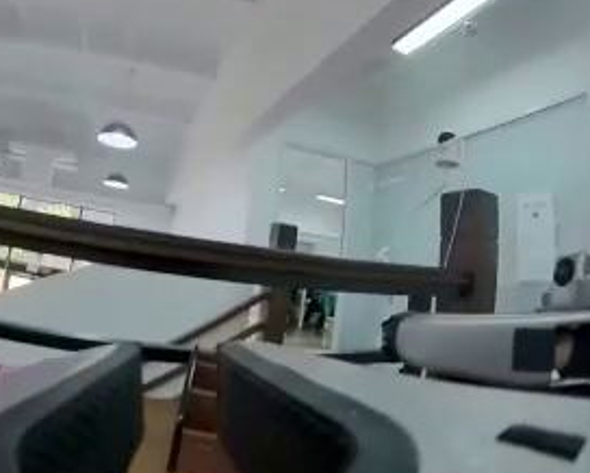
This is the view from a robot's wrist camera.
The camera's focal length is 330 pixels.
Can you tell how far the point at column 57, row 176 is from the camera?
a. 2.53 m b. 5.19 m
b.

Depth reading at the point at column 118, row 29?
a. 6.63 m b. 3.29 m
b.

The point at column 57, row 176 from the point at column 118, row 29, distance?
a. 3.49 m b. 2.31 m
a.

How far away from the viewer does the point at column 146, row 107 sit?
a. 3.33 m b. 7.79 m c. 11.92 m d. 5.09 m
d.

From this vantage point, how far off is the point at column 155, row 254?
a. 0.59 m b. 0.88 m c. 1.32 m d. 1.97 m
a.

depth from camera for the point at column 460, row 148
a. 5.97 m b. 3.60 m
b.

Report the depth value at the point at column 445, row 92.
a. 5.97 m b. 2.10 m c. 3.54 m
c.

